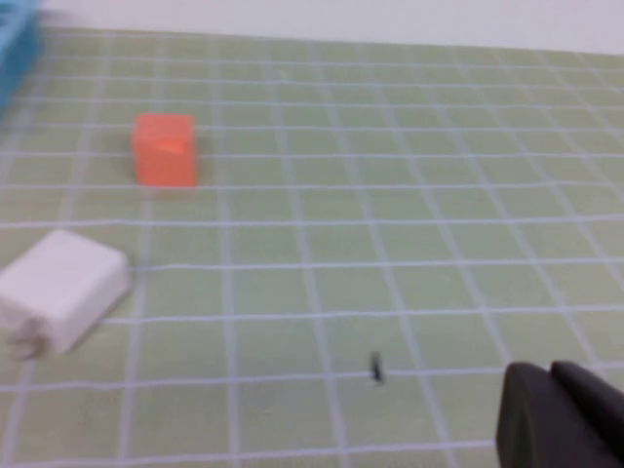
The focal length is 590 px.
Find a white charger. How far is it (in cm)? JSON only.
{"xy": [61, 287], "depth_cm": 28.8}
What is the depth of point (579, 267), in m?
0.387
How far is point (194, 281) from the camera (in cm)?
34.1
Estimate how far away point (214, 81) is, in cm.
52.8
